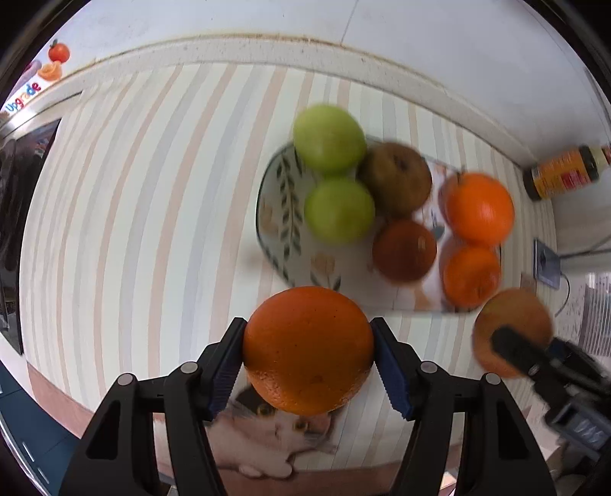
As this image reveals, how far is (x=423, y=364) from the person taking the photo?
0.246 ft

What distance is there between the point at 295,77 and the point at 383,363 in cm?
29.4

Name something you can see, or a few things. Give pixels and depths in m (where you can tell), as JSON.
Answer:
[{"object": "brownish fruit", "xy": [397, 183], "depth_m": 0.155}, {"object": "jar", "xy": [561, 174]}, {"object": "patterned plate", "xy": [281, 214], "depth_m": 0.186}, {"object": "striped tablecloth", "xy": [134, 214], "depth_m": 0.180}]

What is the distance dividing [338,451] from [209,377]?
0.710 ft

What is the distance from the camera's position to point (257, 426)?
0.594ft

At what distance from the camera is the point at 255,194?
0.656 ft

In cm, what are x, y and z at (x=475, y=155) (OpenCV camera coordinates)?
(24.4, -15.1, 25.1)

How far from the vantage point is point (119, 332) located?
0.168 m

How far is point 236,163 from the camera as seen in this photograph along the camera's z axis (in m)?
0.199

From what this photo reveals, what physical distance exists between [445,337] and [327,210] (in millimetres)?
196

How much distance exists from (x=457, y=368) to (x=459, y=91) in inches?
14.07

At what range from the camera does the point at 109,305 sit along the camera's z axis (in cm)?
16.8

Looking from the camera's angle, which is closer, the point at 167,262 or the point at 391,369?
the point at 391,369

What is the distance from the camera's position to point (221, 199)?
0.639ft

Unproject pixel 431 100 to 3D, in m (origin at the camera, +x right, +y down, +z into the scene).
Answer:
(0.167, -0.213, 0.228)

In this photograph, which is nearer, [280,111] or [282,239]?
[282,239]

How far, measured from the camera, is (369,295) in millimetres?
195
